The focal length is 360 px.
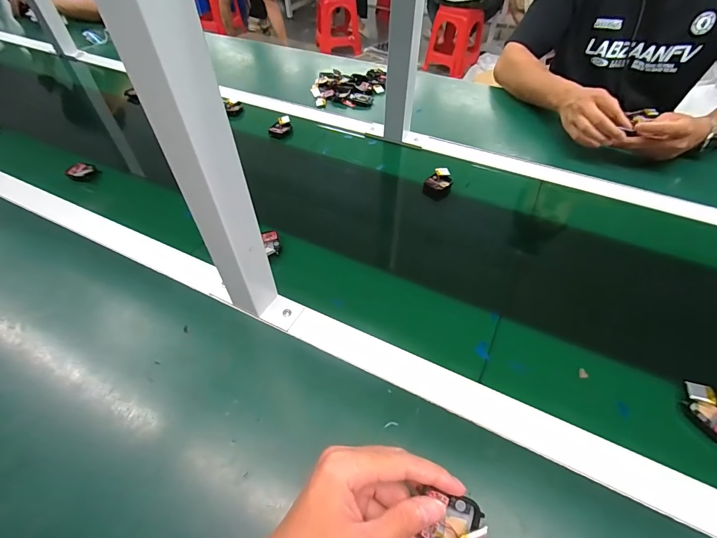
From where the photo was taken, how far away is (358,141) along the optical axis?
0.697 metres

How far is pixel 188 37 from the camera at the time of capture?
8.91 inches

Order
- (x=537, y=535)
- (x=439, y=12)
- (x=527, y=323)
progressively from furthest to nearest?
(x=439, y=12) > (x=527, y=323) > (x=537, y=535)

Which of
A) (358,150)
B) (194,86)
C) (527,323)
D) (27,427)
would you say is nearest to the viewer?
(194,86)

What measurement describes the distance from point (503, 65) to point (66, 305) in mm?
920

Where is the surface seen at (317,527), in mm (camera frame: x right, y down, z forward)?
(-25, 162, 226)

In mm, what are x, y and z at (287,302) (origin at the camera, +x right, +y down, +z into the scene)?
(-86, 40, 438)

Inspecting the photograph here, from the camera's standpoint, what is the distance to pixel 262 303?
16.64 inches

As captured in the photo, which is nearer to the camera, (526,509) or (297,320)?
(297,320)

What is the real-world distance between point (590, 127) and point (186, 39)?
628mm

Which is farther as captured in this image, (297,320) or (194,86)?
(297,320)

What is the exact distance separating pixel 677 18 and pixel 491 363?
85.6cm

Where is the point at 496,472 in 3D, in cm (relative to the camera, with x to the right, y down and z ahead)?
(21.7, 31.9, 56.6)

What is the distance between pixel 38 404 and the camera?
0.368 meters

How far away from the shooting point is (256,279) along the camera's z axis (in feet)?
1.289

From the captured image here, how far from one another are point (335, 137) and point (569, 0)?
1.989 feet

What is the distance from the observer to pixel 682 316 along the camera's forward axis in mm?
1048

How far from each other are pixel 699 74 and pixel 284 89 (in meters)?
2.155

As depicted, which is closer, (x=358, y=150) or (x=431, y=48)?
(x=358, y=150)

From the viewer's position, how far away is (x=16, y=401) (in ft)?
1.224

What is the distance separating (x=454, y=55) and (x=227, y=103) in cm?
224.4

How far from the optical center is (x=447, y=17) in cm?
239.0

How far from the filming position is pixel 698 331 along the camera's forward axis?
1.012 m
